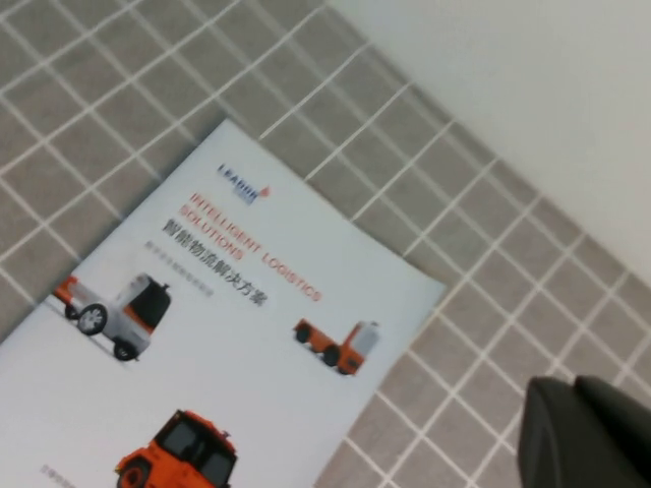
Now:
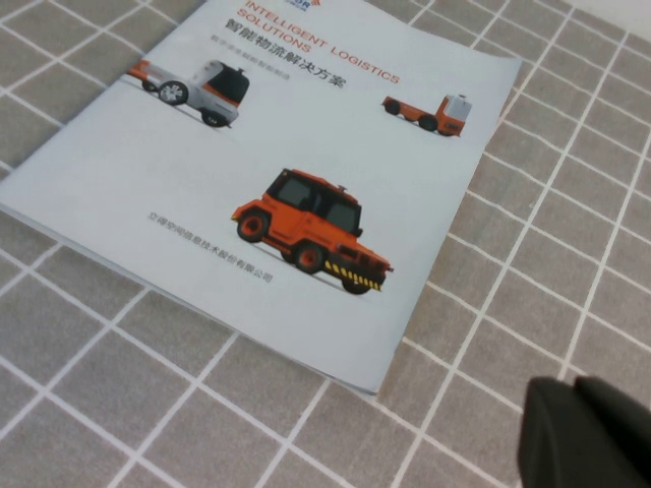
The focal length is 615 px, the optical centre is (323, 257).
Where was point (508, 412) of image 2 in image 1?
out of view
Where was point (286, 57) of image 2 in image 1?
[215, 267]
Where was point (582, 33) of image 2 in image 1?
[529, 235]
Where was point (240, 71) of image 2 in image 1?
[165, 287]
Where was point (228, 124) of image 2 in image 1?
[136, 356]
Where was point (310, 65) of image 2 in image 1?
[237, 277]
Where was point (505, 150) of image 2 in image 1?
[396, 388]
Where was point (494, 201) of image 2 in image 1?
[367, 449]
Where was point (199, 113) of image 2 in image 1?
[112, 344]
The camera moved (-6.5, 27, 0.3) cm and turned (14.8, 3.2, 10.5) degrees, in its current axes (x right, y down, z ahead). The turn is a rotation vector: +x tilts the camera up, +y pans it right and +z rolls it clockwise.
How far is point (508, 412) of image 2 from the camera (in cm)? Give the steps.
In image 1: out of view, so can't triangulate
Estimated depth ≈ 30.6 cm
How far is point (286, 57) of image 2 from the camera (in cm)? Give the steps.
In image 1: (215, 267)
Lens distortion: small
With the camera's turn undone = (215, 267) rotated by (-14.8, -3.2, -10.5) degrees = (193, 455)
Parallax in y = 455 − 57 = 398 px
Pixels from centre = 455 − 257 = 198 px
Depth = (focal length × move down − pixels from centre × move ahead) / parallax = (615 × 27 − 198 × 0.3) / 398 = (16605 − 59.4) / 398 = 16545.6 / 398 = 41.6 cm
